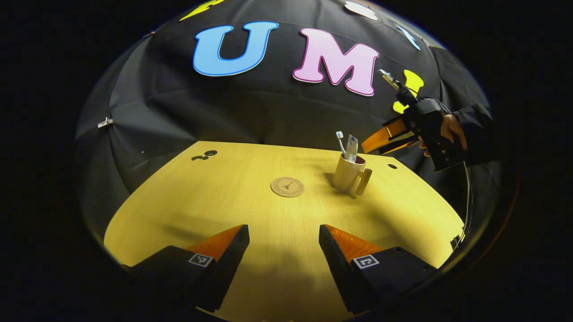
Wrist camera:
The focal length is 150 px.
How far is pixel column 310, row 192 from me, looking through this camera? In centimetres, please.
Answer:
34.7
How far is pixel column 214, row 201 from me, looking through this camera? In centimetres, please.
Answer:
27.7
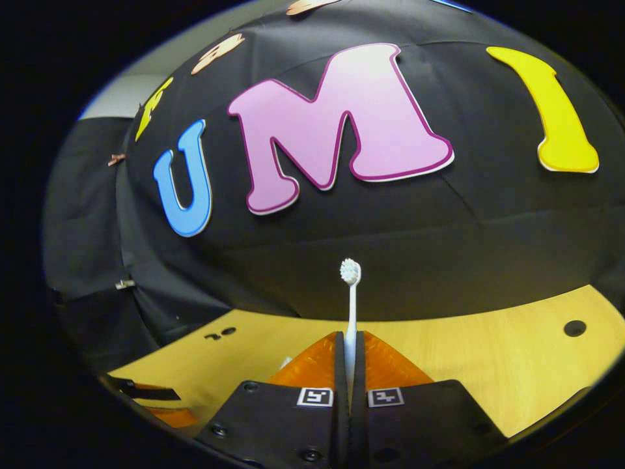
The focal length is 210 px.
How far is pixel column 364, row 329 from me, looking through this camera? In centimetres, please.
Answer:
40.4
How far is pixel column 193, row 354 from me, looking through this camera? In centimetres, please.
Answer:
43.1
